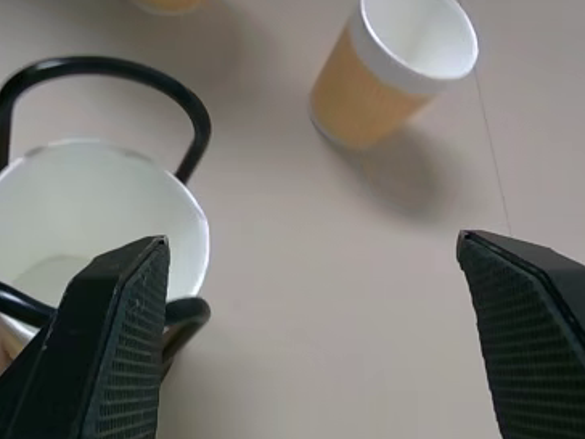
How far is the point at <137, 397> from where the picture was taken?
3.1 inches
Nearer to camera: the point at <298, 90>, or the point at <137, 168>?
the point at <137, 168>
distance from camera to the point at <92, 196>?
8.8 inches
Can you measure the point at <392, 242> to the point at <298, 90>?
4.3 inches
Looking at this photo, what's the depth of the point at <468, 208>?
16.5 inches
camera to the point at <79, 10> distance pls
13.7 inches
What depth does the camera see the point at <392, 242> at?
14.9 inches
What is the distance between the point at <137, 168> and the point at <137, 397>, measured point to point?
5.7 inches
